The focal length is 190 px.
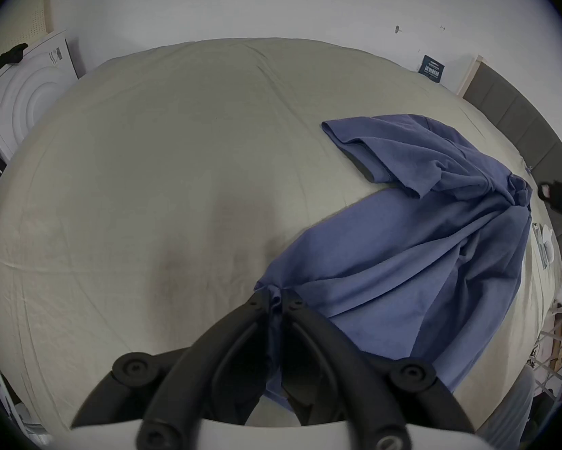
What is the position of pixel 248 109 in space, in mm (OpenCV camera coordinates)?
(-39, -136, 199)

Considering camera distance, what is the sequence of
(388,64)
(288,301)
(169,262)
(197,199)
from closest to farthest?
(288,301), (169,262), (197,199), (388,64)

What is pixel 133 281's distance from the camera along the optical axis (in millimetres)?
105

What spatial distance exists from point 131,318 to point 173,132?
18.3 cm

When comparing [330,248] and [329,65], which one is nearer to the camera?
[330,248]

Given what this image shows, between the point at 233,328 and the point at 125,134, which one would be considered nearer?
the point at 233,328

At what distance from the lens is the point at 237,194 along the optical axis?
14.4cm

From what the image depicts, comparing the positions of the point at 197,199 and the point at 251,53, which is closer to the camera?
the point at 197,199

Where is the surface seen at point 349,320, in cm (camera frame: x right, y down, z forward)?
(4.2, 6.0, 10.7)

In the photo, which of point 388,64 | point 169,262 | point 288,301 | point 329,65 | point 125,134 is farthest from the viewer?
point 388,64

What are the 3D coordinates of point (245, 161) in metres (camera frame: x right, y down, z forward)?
(-0.031, -0.055, 0.160)

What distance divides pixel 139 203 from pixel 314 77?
1.085 feet

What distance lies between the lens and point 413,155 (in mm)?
160

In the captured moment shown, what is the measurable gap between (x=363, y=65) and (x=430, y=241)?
53.6cm

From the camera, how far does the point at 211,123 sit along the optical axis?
18.2 cm

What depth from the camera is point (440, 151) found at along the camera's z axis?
169 millimetres

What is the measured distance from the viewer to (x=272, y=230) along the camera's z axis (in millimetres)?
134

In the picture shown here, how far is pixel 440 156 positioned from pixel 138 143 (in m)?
0.34

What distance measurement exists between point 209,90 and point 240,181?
0.19 m

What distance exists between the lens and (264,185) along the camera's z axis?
15.0cm

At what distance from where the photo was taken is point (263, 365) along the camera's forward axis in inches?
3.21

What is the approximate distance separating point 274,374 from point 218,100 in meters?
0.28

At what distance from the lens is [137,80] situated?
248mm
